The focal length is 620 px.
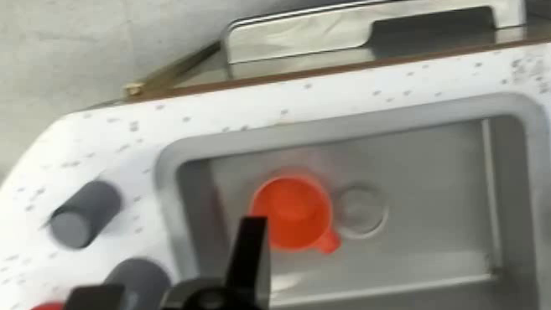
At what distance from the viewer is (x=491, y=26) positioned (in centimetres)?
48.2

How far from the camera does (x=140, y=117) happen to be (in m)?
0.399

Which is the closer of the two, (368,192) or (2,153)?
(368,192)

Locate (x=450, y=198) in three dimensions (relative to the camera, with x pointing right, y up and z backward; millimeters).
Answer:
(135, -34, -462)

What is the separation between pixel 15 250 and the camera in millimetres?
436

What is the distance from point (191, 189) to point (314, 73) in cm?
12.1

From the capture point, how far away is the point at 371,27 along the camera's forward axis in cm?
50.2

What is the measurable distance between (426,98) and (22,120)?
0.907 meters

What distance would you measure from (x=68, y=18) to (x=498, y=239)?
0.828 meters

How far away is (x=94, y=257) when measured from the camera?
0.431 meters

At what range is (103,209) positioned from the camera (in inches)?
15.56

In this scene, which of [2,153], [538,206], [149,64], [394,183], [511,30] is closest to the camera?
[538,206]

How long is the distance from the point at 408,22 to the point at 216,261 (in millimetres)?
244

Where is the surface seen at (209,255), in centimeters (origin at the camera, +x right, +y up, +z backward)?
(-4.7, -7.3, -44.9)

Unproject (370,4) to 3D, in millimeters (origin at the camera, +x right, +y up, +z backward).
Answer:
(78, 124, -502)

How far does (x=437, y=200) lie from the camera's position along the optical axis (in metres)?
0.464

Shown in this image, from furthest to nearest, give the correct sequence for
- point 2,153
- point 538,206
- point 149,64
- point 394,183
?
point 2,153
point 149,64
point 394,183
point 538,206

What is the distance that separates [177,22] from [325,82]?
27.07 inches

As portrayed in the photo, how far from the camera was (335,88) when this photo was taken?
14.93 inches

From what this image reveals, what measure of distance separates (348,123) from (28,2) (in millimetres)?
836

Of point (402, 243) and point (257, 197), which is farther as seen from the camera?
point (402, 243)

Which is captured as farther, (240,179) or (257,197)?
(240,179)

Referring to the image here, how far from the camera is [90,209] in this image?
1.257ft
